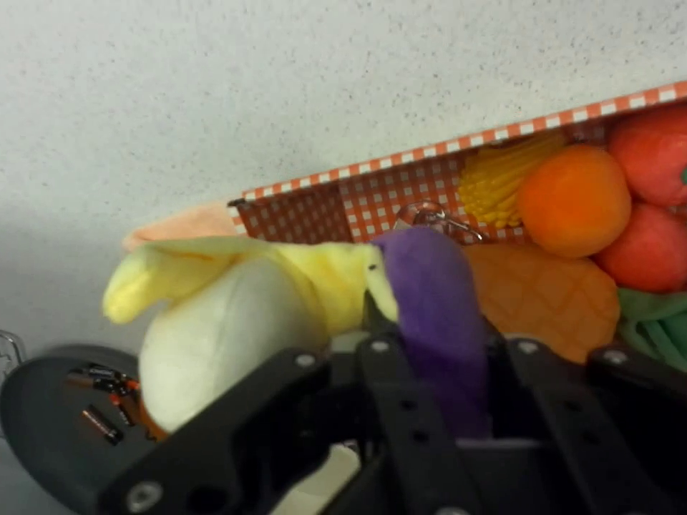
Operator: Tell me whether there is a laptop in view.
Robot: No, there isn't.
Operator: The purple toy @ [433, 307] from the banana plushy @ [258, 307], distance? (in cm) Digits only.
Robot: 5.2
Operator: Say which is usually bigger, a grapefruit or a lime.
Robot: A grapefruit is usually bigger than a lime.
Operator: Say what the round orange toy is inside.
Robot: It is in a container with a red-and-white checkered lining.
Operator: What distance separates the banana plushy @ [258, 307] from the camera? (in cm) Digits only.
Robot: 15.5
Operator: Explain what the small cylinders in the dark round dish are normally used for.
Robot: They look like batteries, which are used to power small electronic devices.
